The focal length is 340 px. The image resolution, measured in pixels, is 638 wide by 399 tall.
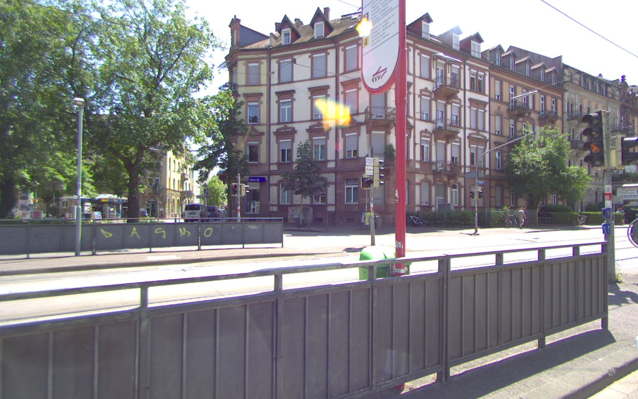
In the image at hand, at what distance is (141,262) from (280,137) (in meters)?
24.4

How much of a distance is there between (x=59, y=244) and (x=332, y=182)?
22.5 m

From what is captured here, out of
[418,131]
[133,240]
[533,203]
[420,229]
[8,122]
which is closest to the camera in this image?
[133,240]

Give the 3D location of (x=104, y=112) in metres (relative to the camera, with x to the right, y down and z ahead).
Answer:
(-10.75, -4.19, 17.26)

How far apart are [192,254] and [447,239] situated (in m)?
11.1

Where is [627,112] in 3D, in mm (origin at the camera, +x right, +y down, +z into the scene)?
(48400, -13148, 53675)

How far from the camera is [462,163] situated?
1309 inches

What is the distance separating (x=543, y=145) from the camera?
105 feet

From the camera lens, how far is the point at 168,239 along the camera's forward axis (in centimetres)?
1064

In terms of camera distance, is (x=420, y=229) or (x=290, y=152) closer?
(x=420, y=229)

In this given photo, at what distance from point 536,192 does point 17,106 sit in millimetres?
37908

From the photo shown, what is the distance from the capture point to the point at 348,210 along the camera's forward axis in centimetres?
2896

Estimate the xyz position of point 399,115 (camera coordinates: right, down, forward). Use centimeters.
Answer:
(61, -61, 261)

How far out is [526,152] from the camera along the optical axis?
31.2 meters

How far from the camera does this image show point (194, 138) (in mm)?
18674

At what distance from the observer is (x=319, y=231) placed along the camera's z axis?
21460 millimetres

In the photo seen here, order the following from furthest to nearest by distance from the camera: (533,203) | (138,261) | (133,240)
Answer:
(533,203) → (133,240) → (138,261)

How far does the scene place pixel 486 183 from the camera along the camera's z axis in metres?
35.3

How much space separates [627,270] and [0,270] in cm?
1368

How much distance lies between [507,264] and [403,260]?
256 cm

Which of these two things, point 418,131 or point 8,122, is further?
point 418,131

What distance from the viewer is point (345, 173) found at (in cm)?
2932

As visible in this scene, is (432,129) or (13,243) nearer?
(13,243)
